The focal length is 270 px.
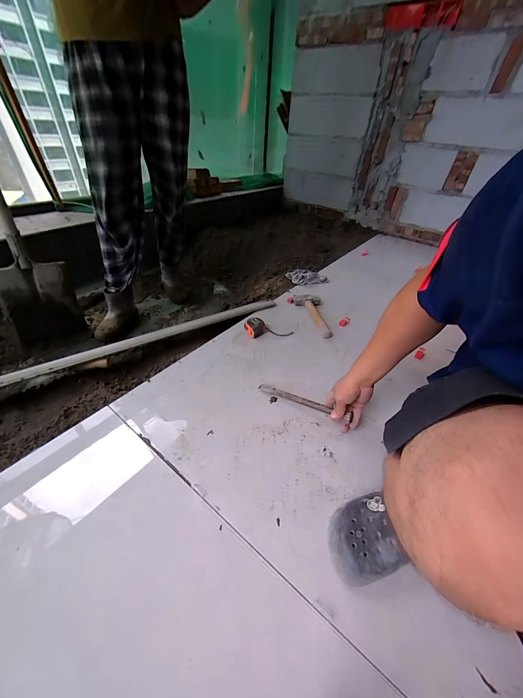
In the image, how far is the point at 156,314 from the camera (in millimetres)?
1157

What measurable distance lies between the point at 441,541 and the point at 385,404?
567 millimetres

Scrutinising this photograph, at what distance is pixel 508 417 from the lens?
0.528ft

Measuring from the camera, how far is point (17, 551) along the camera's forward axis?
0.43m

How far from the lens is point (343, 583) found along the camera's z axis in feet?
1.39

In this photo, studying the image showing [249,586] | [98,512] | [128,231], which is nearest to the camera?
[249,586]

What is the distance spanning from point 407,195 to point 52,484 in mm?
2227

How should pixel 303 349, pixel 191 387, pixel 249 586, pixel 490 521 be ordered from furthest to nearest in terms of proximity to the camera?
pixel 303 349
pixel 191 387
pixel 249 586
pixel 490 521

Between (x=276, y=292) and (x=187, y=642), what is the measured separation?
1035 millimetres

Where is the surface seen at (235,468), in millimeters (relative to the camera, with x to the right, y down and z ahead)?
(-55, 250, 556)

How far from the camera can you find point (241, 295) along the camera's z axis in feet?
4.24

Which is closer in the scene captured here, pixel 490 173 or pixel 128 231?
pixel 128 231

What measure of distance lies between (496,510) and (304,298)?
0.96 meters

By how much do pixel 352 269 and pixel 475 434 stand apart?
54.76 inches

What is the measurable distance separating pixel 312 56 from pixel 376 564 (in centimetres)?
256.4

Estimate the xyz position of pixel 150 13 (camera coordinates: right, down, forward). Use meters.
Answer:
(-0.286, -0.863, 0.686)

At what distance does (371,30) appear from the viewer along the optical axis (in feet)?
5.28

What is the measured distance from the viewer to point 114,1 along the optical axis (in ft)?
2.19

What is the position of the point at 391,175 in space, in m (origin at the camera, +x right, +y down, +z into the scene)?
(0.851, -1.139, 1.748)

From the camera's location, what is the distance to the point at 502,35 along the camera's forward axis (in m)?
1.26

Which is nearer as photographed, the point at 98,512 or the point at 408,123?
the point at 98,512

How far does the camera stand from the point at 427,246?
1.69m

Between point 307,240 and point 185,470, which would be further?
point 307,240
